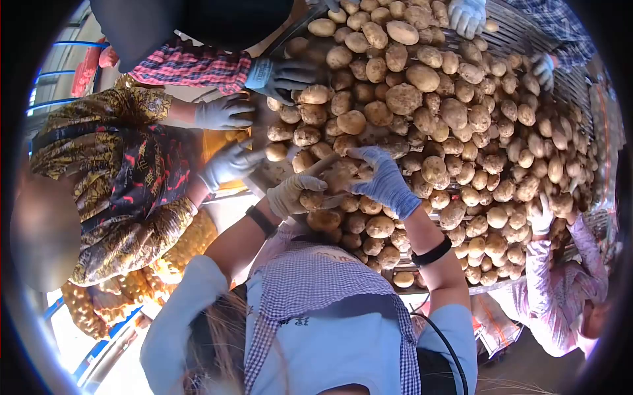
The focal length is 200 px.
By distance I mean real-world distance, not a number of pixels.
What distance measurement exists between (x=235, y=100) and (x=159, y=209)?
353mm

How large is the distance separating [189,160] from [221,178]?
1.065 feet

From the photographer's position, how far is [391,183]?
333 mm

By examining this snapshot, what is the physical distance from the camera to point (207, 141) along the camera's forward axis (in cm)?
58.0

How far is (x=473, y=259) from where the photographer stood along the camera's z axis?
458 millimetres

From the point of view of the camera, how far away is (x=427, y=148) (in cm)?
42.7

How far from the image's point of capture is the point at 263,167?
0.56 m

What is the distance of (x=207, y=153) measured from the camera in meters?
0.58

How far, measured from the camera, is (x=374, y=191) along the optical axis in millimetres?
344

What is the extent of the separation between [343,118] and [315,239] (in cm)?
30.0

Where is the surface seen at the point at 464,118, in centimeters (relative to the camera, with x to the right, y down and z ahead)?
(31.1, -17.3, 34.5)

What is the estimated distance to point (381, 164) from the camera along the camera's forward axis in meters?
0.34

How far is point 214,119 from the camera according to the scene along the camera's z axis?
0.44 metres

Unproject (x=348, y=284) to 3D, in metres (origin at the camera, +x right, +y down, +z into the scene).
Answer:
(0.029, 0.104, 0.222)

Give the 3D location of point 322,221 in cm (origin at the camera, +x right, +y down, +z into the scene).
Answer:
(-0.2, 5.7, 46.3)

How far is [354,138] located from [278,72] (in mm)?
237

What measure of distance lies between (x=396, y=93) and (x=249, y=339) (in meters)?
0.45

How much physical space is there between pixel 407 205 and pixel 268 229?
259mm
